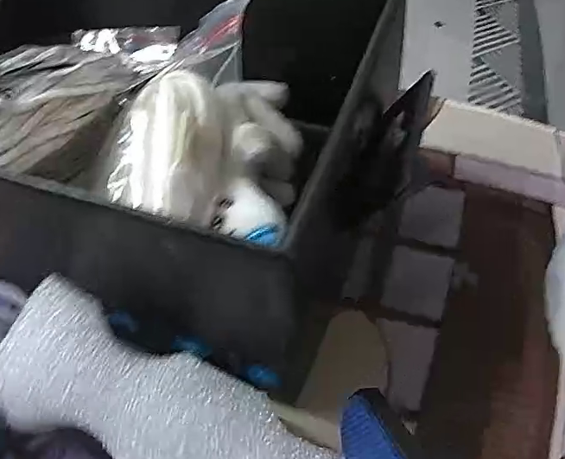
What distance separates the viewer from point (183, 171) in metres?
0.150

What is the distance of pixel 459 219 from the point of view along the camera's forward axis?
0.621 feet

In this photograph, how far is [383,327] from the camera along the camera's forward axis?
16.3 cm

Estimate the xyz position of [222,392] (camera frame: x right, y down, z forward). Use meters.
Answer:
(-0.013, 0.036, 0.115)

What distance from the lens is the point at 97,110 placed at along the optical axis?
0.169m

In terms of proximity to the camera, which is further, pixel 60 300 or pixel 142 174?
pixel 142 174

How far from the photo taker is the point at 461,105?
0.760 feet

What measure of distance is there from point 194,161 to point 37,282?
0.060 metres

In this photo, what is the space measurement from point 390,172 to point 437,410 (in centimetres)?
7.0

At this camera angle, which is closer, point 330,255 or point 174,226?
point 174,226

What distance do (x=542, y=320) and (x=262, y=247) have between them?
0.390 ft

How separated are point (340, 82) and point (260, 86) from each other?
30mm

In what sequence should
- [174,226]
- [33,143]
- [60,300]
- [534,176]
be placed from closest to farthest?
1. [174,226]
2. [60,300]
3. [33,143]
4. [534,176]

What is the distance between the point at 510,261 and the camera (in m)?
0.177

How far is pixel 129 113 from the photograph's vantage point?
0.175 m

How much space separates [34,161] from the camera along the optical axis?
0.147m

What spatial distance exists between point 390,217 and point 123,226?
11.3cm

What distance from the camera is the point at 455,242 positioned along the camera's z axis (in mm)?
183

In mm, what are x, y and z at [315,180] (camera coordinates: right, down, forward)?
(6, -9, 102)

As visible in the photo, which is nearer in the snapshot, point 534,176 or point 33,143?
point 33,143

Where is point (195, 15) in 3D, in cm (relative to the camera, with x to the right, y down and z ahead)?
(-3.1, -8.3, 19.2)

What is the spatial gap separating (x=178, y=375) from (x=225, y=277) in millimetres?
30

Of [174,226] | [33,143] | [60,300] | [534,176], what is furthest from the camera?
[534,176]
